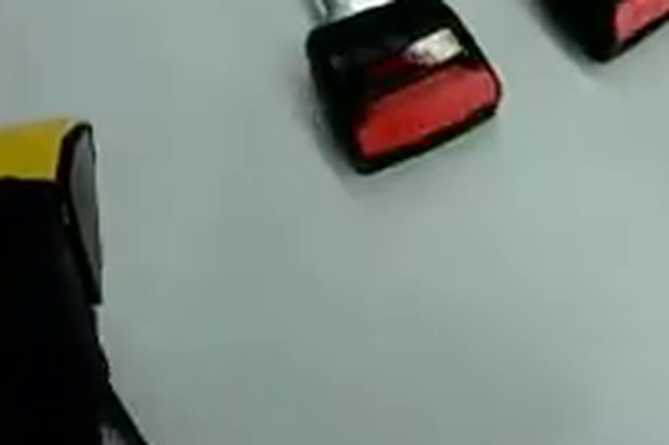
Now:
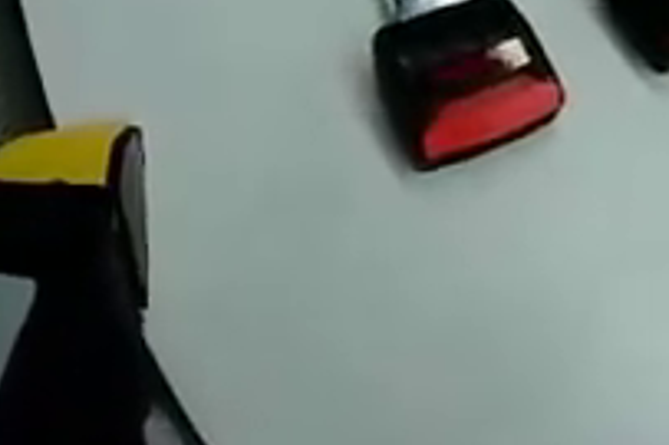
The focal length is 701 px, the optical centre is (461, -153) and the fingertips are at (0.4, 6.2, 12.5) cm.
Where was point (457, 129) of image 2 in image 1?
[392, 124]
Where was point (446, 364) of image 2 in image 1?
[402, 365]
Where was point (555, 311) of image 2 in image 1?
[509, 305]
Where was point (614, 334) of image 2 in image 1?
[573, 325]
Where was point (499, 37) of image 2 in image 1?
[428, 31]
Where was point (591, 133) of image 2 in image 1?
[531, 125]
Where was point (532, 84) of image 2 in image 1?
[465, 74]
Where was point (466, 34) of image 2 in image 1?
[396, 31]
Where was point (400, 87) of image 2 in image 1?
[334, 87]
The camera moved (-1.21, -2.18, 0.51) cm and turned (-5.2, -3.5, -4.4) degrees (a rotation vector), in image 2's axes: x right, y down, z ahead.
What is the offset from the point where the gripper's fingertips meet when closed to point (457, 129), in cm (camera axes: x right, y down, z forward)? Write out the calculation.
In image 1: (392, 124)
Lens distortion: significant, but it mostly cancels in the depth
Corrected for the turn = (392, 124) rotated by (5.2, 3.5, 4.4) degrees = (419, 47)
Shift in y = 47 - 129 = -82 px
Pixels from centre = 47 - (-153) = 200 px
Depth = (focal length * move down - pixels from centre * move ahead) / shift = (701 * (-2.18) - 200 * 0.51) / (-82) = (-1528.18 - 102) / (-82) = -1630.18 / (-82) = 19.9 cm
Right of the camera: about -0.1 cm
Down from the camera: about 8.5 cm
From the fingertips = (right, down, depth) - fingertips = (-0.1, 8.5, 19.9) - (0.4, 6.2, 12.5) = (-0.5, 2.3, 7.4) cm
Would closing now pinch that exact spot? no
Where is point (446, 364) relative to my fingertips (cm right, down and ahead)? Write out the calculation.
In image 1: (402, 365)
Lens distortion: too large to triangulate
Estimated depth: about 16.0 cm
Right of the camera: about -0.4 cm
Down from the camera: about 14.8 cm
From the fingertips = (right, down, depth) - fingertips = (-0.4, 14.8, 16.0) - (0.4, 6.2, 12.5) = (-0.8, 8.6, 3.5) cm
Would closing now pinch that exact spot? no
